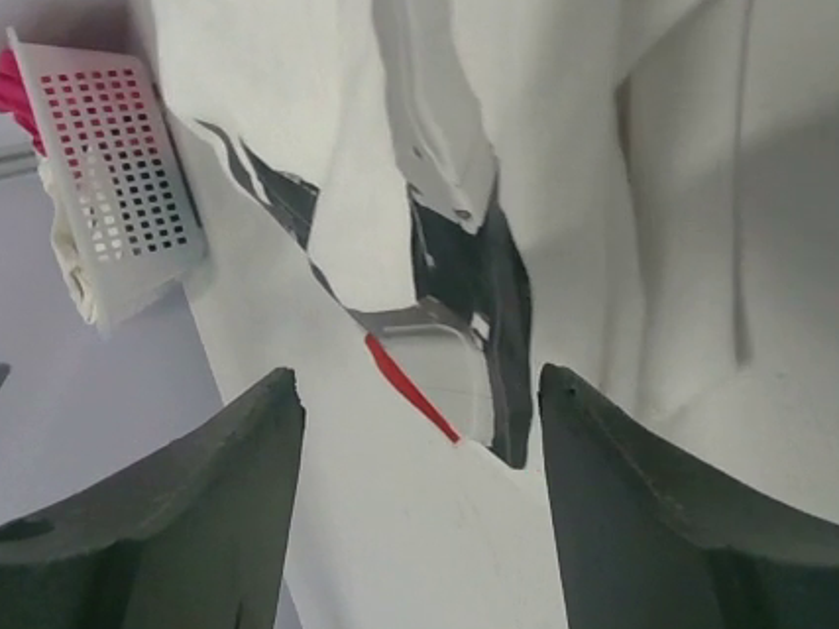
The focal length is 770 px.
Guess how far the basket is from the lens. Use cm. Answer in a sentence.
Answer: In this image, the depth of the basket is roughly 64 centimetres.
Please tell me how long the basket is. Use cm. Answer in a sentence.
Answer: The true length of the basket, not its pixel size, is 22 centimetres.
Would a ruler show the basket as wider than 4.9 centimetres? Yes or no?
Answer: yes
